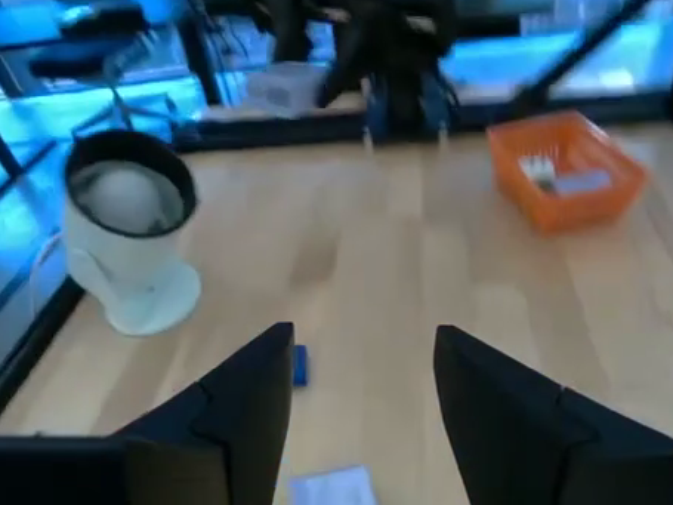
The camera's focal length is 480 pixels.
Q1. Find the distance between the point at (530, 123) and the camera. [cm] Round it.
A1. 59

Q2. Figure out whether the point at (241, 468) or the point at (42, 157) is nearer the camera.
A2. point at (241, 468)

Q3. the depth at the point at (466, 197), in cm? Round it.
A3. 59

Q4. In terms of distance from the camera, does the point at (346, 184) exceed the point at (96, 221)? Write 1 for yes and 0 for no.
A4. 1

